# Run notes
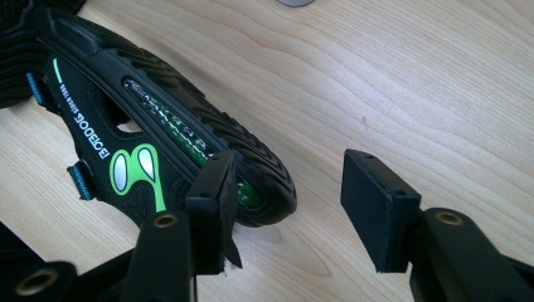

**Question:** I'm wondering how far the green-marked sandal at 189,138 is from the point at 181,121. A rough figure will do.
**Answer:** ~1 cm

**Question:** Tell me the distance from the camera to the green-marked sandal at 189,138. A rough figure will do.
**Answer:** Approximately 13 cm.

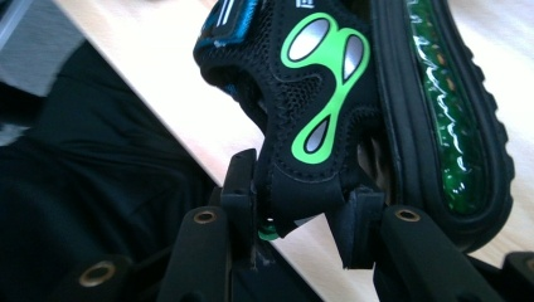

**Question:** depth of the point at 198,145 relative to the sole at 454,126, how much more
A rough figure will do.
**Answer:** Roughly 12 cm farther from the camera.

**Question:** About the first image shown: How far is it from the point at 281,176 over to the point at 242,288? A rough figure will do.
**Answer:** It comes to 9 cm.

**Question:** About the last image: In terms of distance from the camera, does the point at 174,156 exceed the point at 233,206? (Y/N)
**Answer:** Y

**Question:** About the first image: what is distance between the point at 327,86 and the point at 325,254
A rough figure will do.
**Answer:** They're about 12 cm apart.

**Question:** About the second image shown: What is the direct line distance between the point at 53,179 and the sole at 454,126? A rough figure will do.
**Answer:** Best guess: 32 cm.

